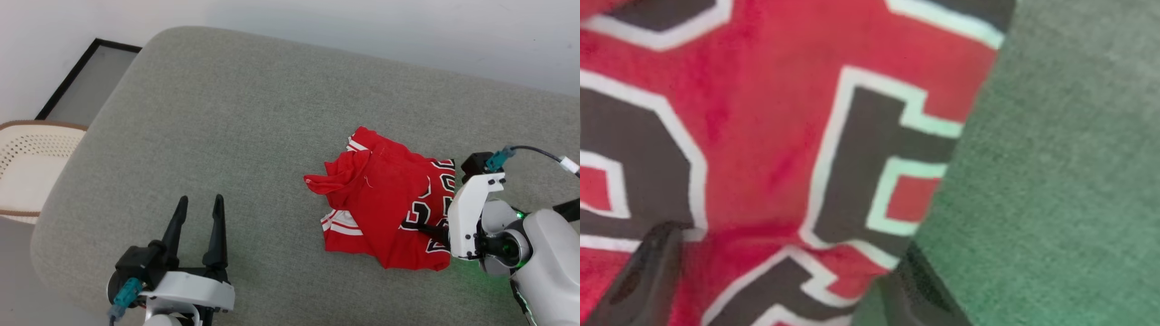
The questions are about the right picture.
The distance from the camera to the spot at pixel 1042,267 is 9 centimetres.
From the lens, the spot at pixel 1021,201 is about 8 centimetres away.
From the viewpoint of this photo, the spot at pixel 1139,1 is 8 centimetres away.
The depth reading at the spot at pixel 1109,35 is 8 centimetres.
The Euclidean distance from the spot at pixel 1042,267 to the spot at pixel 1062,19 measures 4 centimetres.
